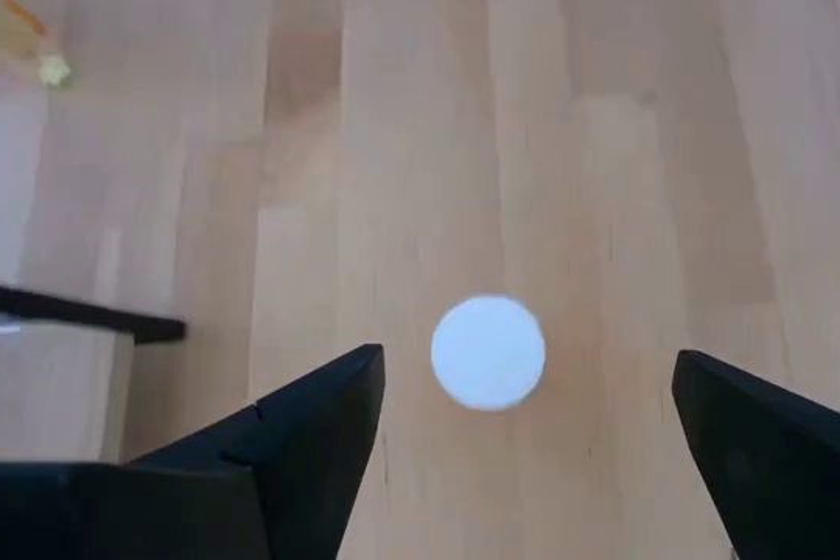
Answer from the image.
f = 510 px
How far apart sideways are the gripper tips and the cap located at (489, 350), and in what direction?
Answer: 0.9 cm left
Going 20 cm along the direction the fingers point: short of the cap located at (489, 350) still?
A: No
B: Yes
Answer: A
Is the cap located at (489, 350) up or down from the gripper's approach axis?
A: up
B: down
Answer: B
